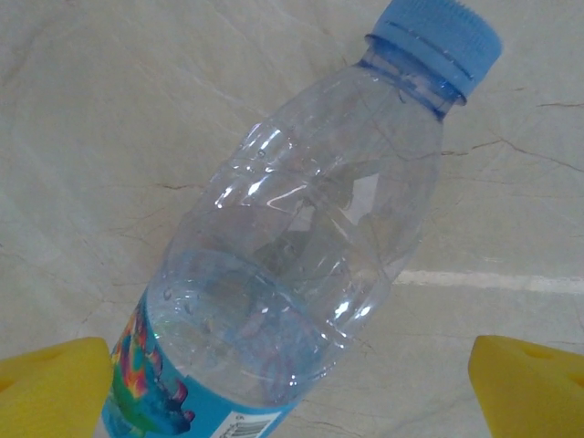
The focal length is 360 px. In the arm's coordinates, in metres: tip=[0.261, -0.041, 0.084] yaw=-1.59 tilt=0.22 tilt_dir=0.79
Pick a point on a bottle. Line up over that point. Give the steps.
Bottle: pixel (292, 274)
Going straight down, the gripper lands at: (299, 316)
Error right in the picture ≈ -0.002 m
Error up in the picture ≈ 0.015 m
Picture right, in the arm's axes = (cos(yaw), sin(yaw)) = (cos(-1.59), sin(-1.59)) = (-0.019, -1.000)
Picture up, in the arm's axes = (-sin(yaw), cos(yaw)) = (1.000, -0.019)
Move = error right × picture right + error up × picture up = -0.002 × (-0.019, -1.000) + 0.015 × (1.000, -0.019) = (0.015, 0.002) m
New position = tip + move = (0.261, -0.041) + (0.015, 0.002) = (0.276, -0.039) m
Length of the move = √(0.015² + 0.002²) = 0.015 m
Already lined up (within 0.02 m)? 0.015 < 0.02, so yes
